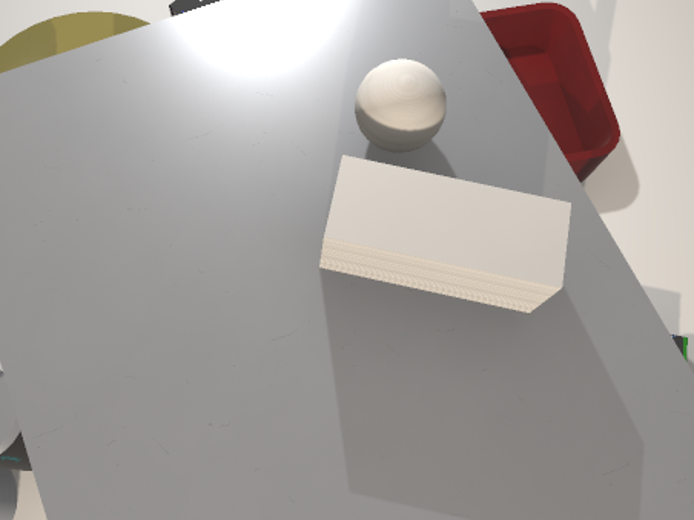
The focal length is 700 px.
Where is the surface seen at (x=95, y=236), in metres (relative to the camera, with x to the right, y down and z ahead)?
(-0.109, -0.010, 0.301)

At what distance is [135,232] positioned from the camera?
0.30 metres

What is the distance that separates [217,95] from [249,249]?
7.8 centimetres

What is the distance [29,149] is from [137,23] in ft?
1.41

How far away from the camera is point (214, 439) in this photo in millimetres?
277

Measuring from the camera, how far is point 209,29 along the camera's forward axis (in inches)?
13.37

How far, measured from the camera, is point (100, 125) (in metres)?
0.32

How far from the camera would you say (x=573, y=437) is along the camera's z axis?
0.952 feet

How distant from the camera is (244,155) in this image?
31.9 centimetres

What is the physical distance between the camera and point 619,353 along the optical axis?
304mm

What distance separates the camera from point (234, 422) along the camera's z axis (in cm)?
28.0

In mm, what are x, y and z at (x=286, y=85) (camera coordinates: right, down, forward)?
(-29, -83, 333)

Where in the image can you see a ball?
(399, 106)

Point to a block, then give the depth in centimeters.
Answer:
(446,235), 27.4 centimeters
